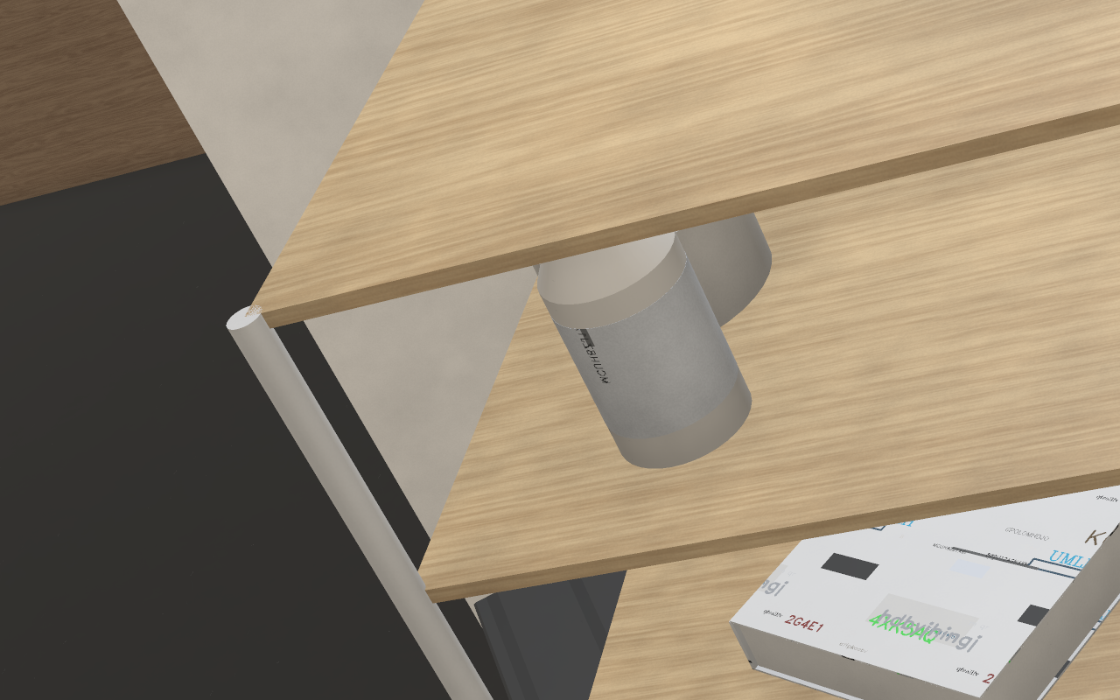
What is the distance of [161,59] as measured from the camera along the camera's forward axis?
1189mm

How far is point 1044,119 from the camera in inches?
25.64

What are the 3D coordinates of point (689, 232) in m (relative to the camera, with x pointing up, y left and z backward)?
(0.047, -0.051, -0.873)

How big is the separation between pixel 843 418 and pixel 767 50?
0.457 ft

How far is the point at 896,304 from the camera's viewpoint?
0.854m

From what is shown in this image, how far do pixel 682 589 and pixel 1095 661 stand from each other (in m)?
0.208

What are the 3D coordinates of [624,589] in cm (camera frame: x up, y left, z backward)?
(-10.9, -2.9, -100.6)

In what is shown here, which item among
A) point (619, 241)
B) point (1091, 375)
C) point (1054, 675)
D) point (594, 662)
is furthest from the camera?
point (594, 662)

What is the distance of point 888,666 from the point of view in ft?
2.784

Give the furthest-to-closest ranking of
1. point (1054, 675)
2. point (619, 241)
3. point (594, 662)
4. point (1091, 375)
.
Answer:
1. point (594, 662)
2. point (1054, 675)
3. point (1091, 375)
4. point (619, 241)

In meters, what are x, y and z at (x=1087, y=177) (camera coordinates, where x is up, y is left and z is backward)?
(0.068, -0.208, -0.870)

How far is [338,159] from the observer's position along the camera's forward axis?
84.5 centimetres

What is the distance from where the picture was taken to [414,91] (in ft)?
2.849

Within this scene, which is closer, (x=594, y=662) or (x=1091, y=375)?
(x=1091, y=375)

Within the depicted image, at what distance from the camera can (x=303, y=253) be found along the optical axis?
2.591 ft

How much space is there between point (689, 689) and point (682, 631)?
39 millimetres

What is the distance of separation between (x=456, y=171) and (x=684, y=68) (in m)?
0.090

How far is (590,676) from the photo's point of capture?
47.05 inches

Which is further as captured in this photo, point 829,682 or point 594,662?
point 594,662

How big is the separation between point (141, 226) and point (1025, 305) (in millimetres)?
3406

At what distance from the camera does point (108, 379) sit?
11.855 ft

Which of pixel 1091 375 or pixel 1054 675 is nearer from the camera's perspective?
pixel 1091 375

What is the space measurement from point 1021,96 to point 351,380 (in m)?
0.691
